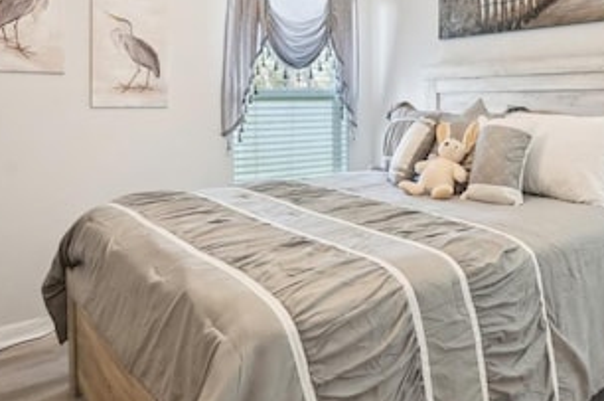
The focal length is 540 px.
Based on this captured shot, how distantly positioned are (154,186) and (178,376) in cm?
226

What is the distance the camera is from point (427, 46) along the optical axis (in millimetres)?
3842

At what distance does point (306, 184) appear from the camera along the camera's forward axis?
108 inches

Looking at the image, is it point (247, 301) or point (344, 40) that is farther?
point (344, 40)

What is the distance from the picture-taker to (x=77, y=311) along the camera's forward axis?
2355 millimetres

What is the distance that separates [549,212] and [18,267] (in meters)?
2.74

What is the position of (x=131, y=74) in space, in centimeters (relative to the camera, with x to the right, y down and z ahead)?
(-99, -77, 334)

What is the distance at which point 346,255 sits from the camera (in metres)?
1.55

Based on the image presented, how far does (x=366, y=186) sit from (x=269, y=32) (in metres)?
1.53

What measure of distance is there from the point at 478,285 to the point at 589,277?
0.57 metres

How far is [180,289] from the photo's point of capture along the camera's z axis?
149cm

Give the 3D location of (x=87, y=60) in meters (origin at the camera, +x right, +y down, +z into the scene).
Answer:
(-1.20, -0.82, 3.23)

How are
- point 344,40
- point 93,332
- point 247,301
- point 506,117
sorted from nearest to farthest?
point 247,301 → point 93,332 → point 506,117 → point 344,40

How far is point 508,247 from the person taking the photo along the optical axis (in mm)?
1645

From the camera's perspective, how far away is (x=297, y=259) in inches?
60.8

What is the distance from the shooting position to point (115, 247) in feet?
6.37

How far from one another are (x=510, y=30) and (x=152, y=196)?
2.32 meters

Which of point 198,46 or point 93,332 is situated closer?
point 93,332

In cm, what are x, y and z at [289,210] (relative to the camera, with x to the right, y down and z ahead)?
(-4, 3, 220)

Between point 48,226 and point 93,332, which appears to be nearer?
point 93,332

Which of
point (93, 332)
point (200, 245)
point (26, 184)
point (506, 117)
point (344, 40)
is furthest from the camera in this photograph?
point (344, 40)

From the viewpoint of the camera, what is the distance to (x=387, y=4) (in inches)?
162

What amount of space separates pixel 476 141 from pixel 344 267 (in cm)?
134
